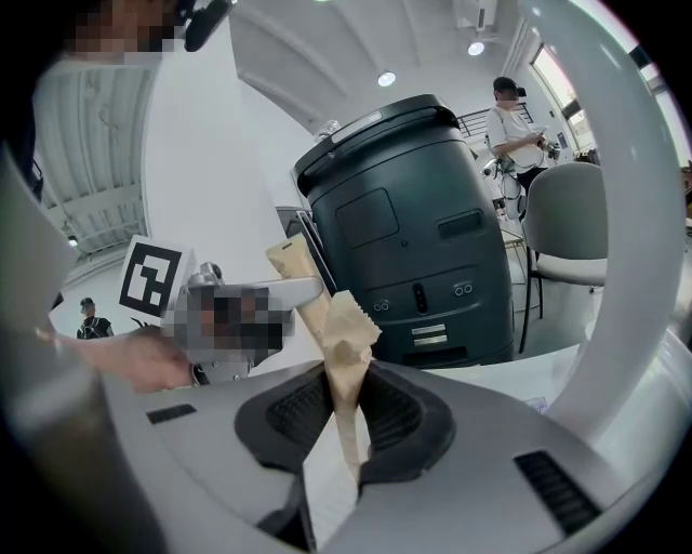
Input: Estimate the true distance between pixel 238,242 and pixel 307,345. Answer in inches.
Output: Roughly 9 in
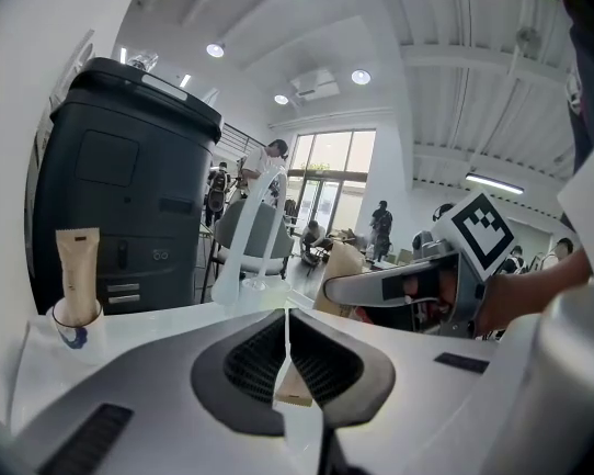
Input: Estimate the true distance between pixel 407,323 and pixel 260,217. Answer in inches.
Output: Roughly 27 in
